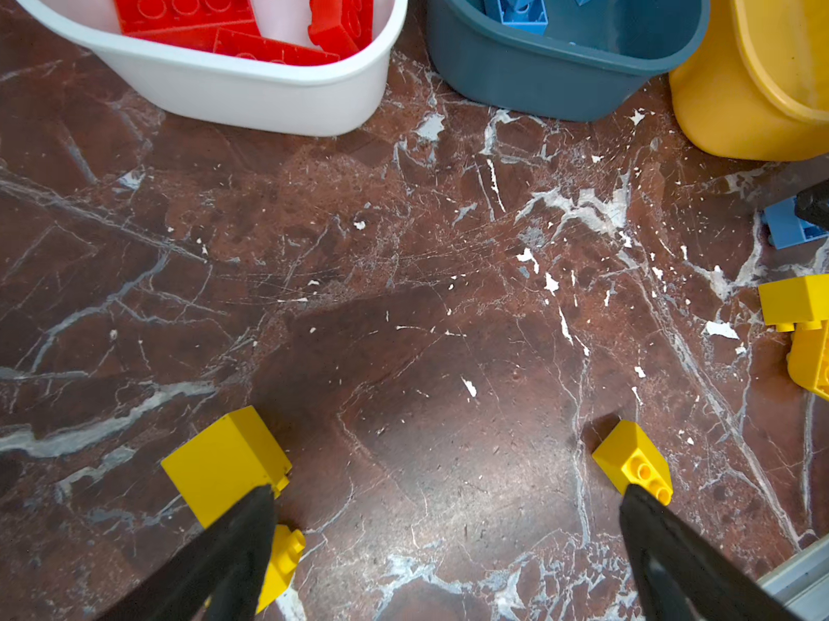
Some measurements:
The marble at pixel (463, 283) and the white tub at pixel (211, 87) differ in distance from the gripper's fingertips, and the farther object is the white tub.
the location of the yellow tub at pixel (805, 76) relative to the white tub at pixel (211, 87), in camera left/right, up/down, forward/back: 40.7 cm to the right, 8.7 cm up and 13.2 cm forward
